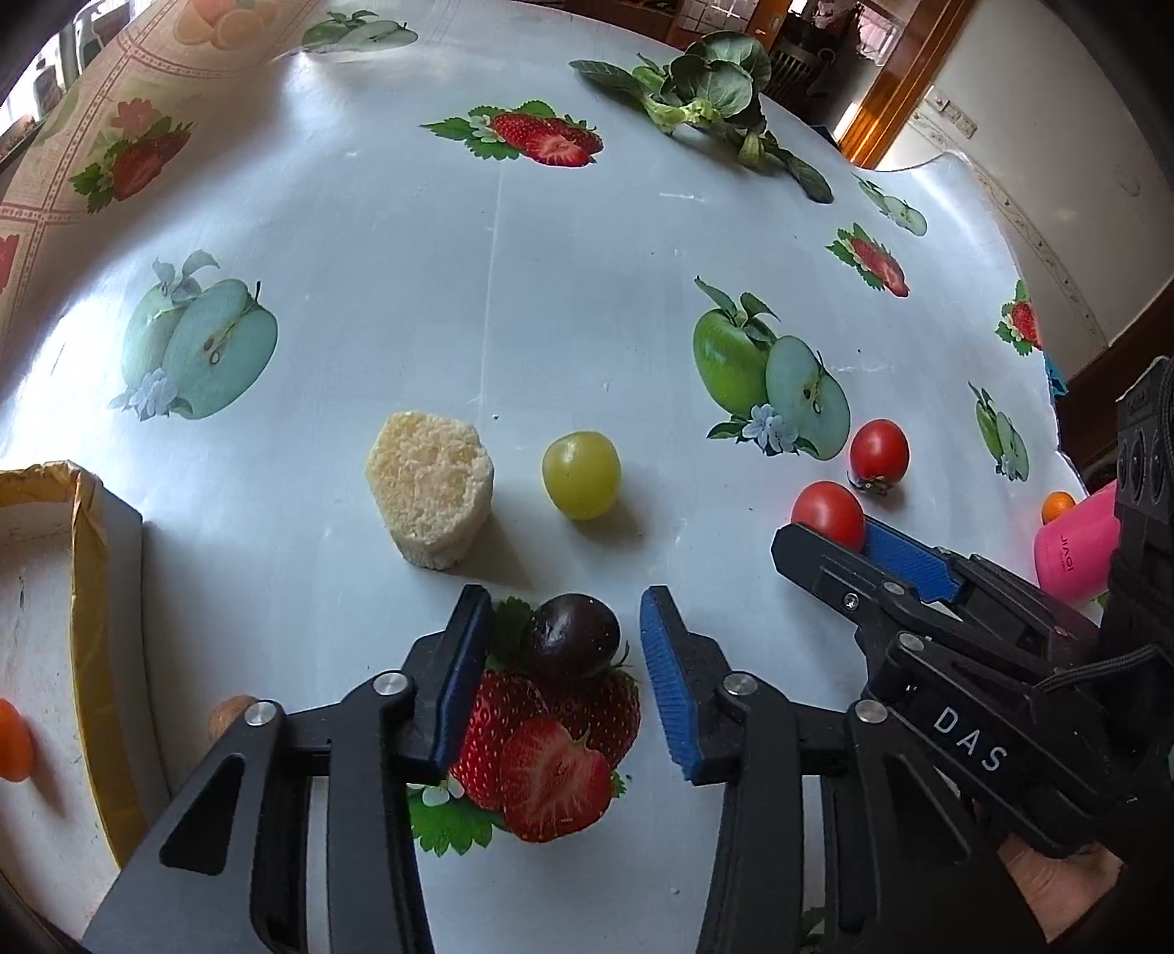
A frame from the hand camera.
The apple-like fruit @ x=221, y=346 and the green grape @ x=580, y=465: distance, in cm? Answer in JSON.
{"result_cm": 14.4}
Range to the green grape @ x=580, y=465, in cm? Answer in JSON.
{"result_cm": 12.9}
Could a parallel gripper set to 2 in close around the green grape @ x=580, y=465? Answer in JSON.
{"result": true}
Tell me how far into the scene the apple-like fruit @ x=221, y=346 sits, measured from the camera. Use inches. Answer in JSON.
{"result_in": 5.1}
